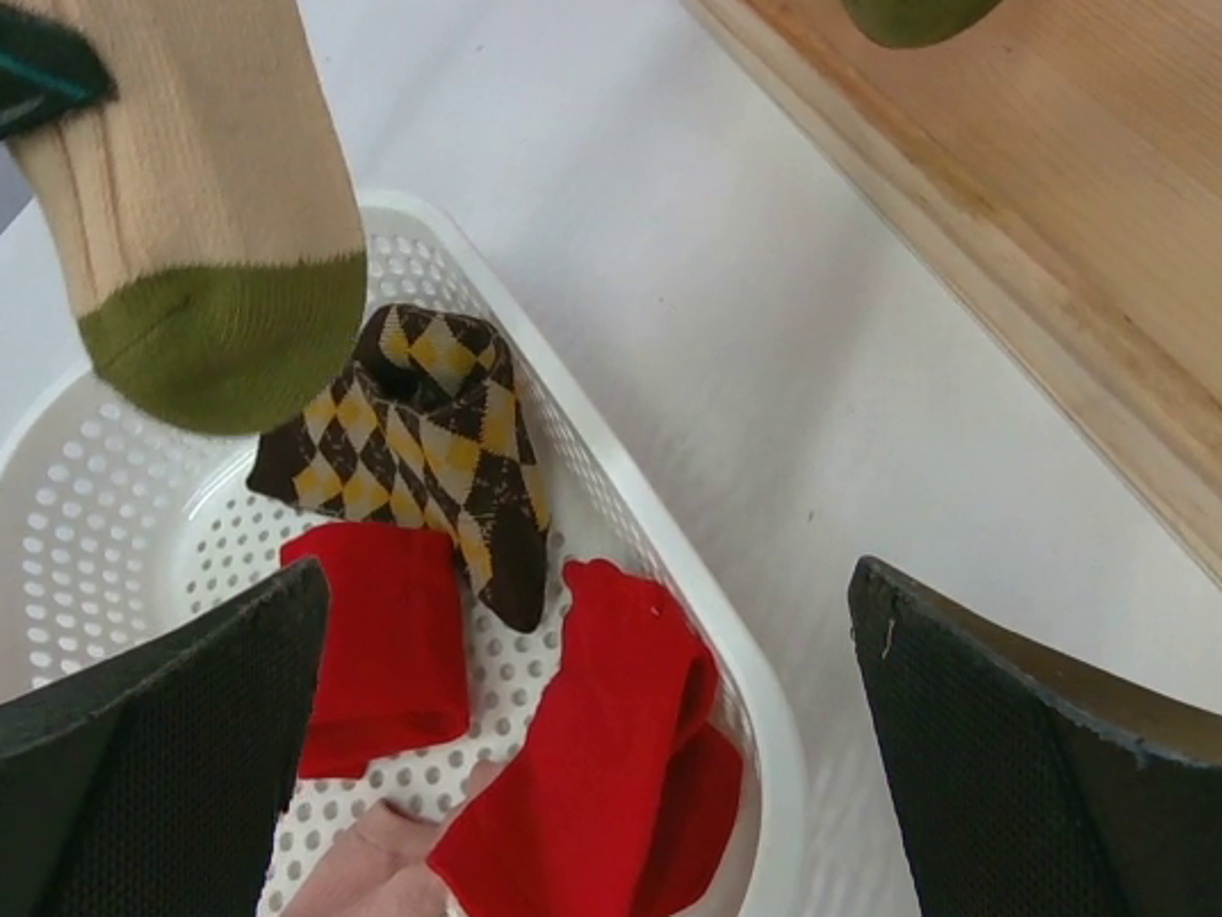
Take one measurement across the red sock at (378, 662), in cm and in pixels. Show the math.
Actual span: about 8.6 cm
Edge pixels: (366, 525), (386, 754)
Apparent span = sqrt((386 - 366)^2 + (754 - 525)^2) = 230 px
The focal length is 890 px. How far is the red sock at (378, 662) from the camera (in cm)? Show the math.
Depth = focal length * actual span / apparent span = 890 * 8.6 / 230 = 33.3 cm
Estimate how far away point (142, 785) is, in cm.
8.8
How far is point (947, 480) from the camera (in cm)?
32.6
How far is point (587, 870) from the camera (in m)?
0.25
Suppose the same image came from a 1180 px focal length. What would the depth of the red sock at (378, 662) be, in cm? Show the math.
Depth = focal length * actual span / apparent span = 1180 * 8.6 / 230 = 44.1 cm
